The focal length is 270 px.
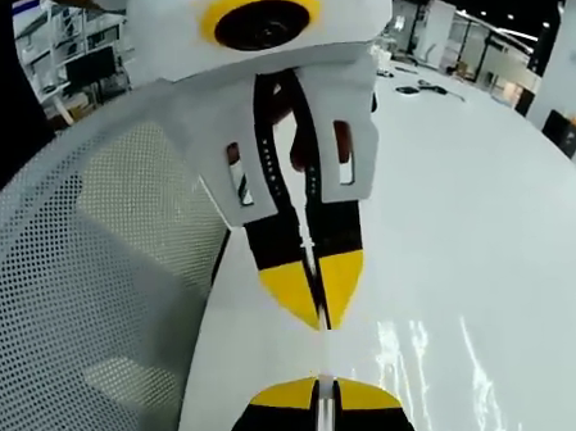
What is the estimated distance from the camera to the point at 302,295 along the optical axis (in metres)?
0.128

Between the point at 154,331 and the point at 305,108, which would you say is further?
the point at 154,331

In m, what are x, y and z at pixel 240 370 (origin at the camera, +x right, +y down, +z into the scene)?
(-0.037, 0.109, 0.169)

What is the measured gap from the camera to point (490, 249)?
0.872 feet

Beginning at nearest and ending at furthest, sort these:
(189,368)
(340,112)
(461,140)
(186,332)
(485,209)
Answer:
(340,112) → (189,368) → (186,332) → (485,209) → (461,140)

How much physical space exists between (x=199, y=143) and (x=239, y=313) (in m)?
0.144

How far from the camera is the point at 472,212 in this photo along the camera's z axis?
317 millimetres

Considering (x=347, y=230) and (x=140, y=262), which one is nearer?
(x=347, y=230)

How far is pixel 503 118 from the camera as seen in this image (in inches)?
32.19

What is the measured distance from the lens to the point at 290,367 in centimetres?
17.2

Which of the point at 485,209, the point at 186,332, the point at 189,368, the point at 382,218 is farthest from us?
the point at 485,209

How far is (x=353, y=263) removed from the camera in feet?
0.404

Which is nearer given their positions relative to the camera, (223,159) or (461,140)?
(223,159)

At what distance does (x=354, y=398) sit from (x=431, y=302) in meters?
0.172

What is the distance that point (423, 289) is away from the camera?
8.82 inches

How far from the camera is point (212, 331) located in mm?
190

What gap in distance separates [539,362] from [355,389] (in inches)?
9.80

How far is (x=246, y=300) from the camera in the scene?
212 mm

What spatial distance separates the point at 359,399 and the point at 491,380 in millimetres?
181

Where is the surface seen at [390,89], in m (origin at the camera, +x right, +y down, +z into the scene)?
(0.301, -0.403, 0.734)

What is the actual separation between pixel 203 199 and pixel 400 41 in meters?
6.120

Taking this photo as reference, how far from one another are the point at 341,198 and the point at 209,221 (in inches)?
7.38

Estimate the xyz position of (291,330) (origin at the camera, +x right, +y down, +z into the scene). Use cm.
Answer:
(0.2, 8.8, 19.4)
